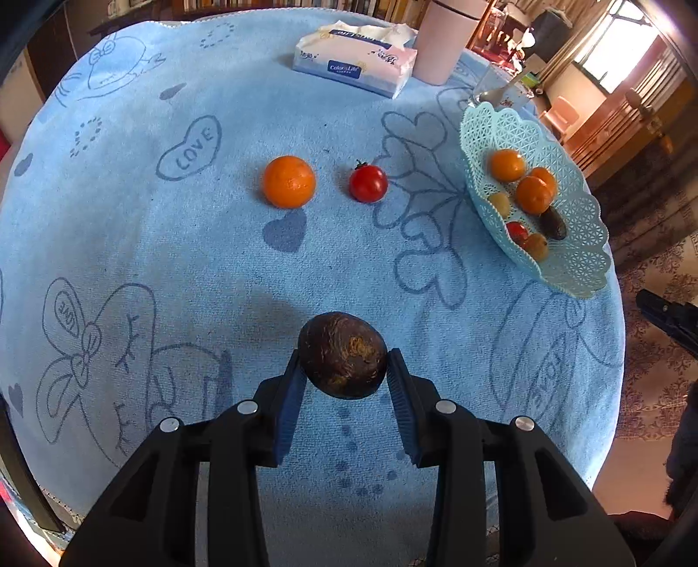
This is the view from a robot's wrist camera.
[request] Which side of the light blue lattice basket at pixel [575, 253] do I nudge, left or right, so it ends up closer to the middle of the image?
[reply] right
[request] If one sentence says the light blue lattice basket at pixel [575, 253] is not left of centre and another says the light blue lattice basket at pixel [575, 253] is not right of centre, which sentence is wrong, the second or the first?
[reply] the second
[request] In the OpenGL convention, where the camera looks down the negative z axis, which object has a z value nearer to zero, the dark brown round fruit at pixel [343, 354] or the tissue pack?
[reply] the dark brown round fruit
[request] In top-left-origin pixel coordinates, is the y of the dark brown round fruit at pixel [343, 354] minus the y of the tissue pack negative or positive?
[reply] positive
